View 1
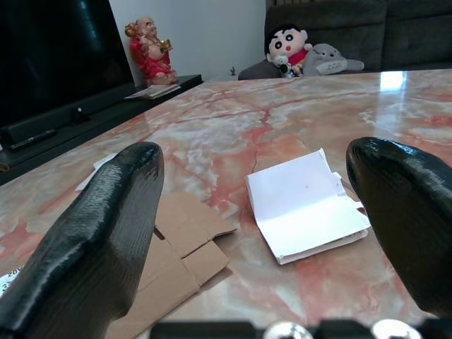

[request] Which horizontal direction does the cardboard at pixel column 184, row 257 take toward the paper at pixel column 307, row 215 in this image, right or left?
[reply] right
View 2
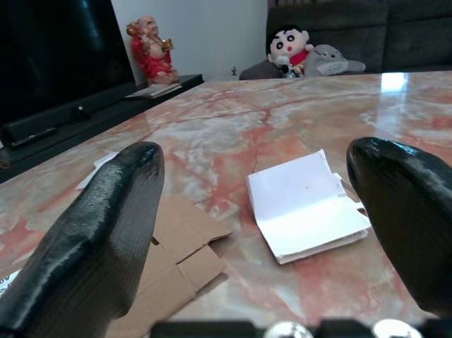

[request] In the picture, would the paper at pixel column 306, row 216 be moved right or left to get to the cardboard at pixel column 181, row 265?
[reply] left
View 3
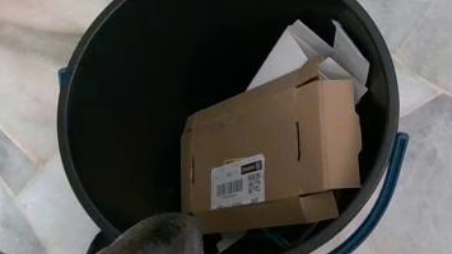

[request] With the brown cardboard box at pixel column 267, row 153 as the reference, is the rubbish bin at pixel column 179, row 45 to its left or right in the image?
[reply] left
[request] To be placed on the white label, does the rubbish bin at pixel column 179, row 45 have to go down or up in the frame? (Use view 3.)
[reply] down
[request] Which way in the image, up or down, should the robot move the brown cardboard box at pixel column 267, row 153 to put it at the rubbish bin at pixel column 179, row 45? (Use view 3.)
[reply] up
